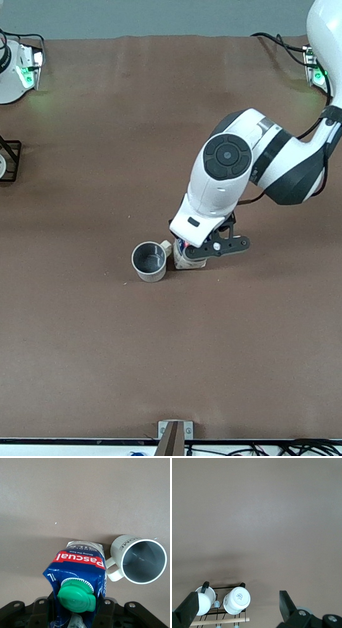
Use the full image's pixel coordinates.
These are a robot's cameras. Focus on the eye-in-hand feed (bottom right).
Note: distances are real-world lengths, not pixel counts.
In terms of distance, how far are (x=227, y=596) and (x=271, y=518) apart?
406 mm

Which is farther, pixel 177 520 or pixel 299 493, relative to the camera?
pixel 299 493

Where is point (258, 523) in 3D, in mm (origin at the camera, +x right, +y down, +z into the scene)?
(5, -96, 660)

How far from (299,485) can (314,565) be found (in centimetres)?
40.0

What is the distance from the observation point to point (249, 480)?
2.086ft

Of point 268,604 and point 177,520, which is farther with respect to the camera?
point 268,604

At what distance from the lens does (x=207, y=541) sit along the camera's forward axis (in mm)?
636

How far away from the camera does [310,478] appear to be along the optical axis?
672 mm

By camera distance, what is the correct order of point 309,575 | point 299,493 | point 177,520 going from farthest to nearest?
point 309,575
point 299,493
point 177,520

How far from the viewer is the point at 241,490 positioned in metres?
0.635

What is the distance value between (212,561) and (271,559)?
287 millimetres

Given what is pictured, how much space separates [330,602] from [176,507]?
907 mm

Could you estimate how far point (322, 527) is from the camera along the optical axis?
27.66 inches

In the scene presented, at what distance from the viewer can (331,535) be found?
2.337 ft

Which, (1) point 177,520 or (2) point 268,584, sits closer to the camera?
(1) point 177,520

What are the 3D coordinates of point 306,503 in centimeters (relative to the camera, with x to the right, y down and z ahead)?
(23.7, -19.2, 68.1)

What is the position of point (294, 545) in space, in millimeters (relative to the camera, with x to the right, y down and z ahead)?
(186, 13, 693)

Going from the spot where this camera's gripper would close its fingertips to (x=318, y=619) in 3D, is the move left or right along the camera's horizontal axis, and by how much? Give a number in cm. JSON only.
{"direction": "right", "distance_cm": 6.8}

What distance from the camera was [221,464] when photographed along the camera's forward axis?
0.612m

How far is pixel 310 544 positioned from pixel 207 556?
0.510 metres

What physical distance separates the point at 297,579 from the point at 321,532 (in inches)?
10.39

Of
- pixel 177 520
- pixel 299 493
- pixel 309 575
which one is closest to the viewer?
pixel 177 520

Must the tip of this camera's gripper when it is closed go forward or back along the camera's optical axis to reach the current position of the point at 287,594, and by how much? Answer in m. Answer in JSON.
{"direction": "back", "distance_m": 0.024}

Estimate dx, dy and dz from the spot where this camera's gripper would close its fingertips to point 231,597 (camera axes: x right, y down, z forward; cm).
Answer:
(-7.7, 14.9, 36.2)

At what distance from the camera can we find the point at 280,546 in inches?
26.94

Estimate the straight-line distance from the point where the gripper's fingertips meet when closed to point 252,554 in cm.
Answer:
50.7

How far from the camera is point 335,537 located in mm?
716
